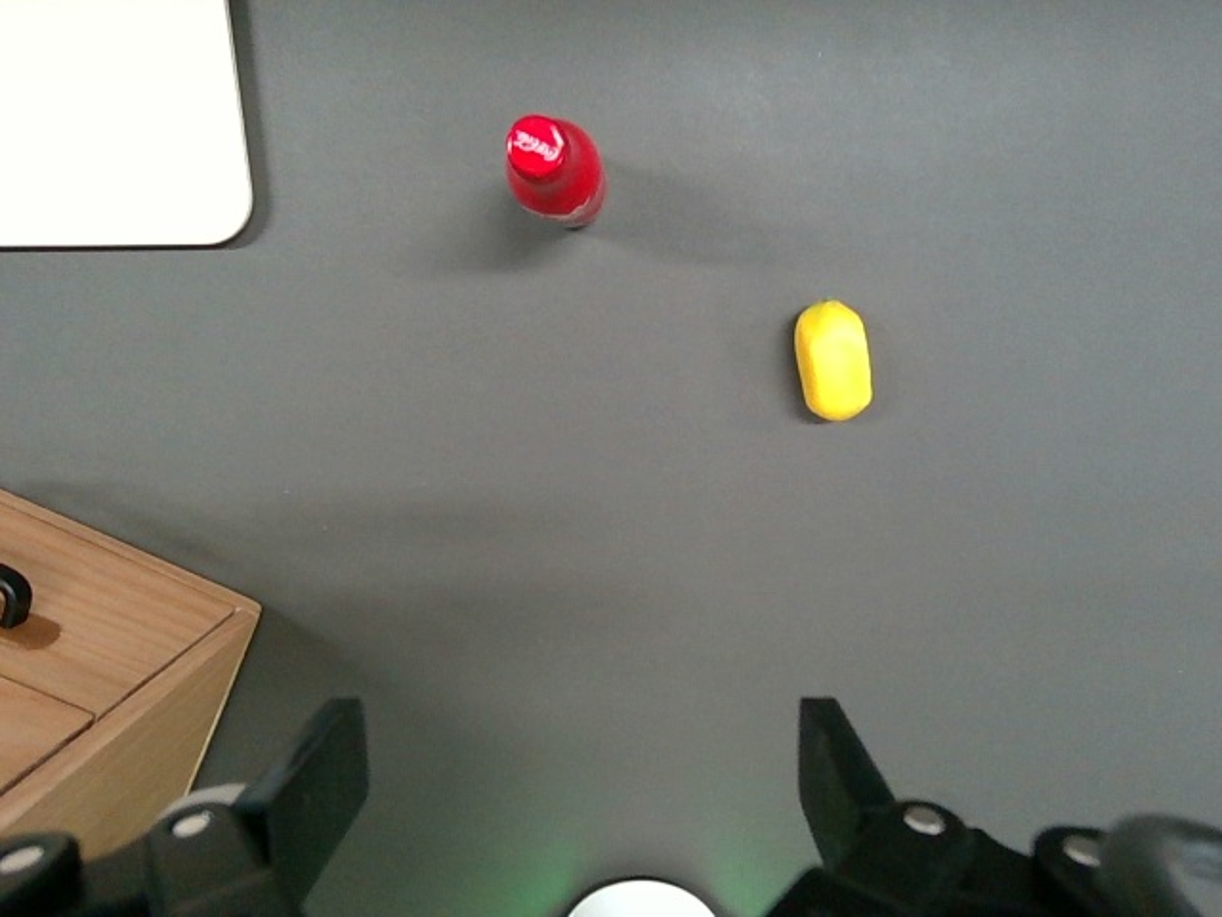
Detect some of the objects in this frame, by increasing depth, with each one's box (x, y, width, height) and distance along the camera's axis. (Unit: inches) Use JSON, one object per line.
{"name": "red bottle", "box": [506, 115, 99, 114], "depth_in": 12.8}
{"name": "wooden drawer cabinet", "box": [0, 491, 260, 365], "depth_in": 17.1}
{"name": "yellow block", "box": [794, 300, 79, 120], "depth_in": 19.0}
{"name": "white rectangular board", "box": [0, 0, 254, 248], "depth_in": 19.1}

